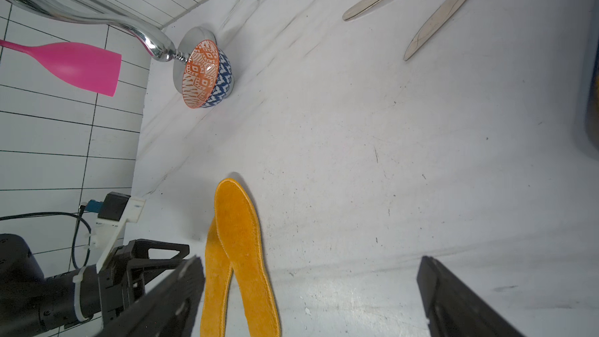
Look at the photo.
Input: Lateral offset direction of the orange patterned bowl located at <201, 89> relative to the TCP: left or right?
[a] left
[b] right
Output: [a] left
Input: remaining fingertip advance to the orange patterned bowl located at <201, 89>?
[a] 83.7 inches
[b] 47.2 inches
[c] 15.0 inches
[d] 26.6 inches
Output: [c] 15.0 inches
